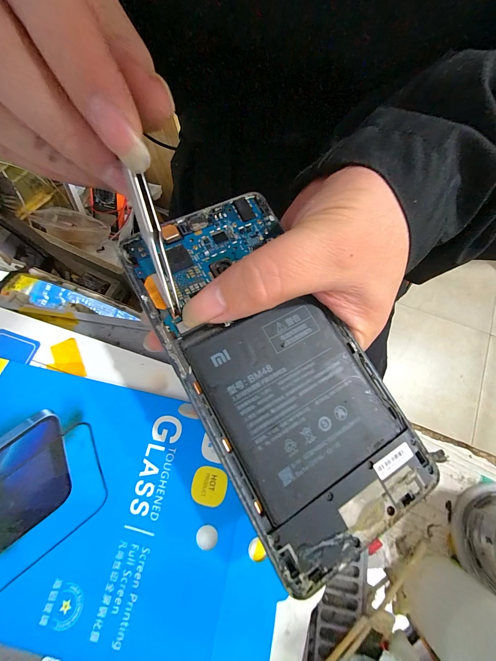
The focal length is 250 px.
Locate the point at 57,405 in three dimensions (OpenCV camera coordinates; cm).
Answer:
(-10.5, 4.1, 13.8)

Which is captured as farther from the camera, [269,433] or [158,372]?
[158,372]

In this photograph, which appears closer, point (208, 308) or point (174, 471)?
point (208, 308)

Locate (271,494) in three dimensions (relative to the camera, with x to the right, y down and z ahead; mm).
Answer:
(9, 62, 93)

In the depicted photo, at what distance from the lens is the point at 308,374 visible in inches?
4.18

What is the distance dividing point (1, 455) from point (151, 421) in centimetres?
7.9

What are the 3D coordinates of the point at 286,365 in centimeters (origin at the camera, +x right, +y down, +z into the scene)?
(1.6, 1.5, 10.6)

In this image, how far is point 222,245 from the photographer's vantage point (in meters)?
0.118

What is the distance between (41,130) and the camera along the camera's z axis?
86 mm

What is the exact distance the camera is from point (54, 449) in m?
0.131

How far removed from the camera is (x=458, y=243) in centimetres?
12.7

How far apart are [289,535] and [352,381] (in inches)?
2.48

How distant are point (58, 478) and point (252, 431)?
109 millimetres

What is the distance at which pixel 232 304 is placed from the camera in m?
0.096

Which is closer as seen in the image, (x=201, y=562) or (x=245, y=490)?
(x=245, y=490)

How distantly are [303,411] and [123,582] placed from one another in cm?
11.7

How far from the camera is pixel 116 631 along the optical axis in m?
0.110

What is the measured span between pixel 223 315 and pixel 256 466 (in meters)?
0.060

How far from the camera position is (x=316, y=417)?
0.336 ft

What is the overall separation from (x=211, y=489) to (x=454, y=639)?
0.353 feet

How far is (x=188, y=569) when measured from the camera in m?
0.116
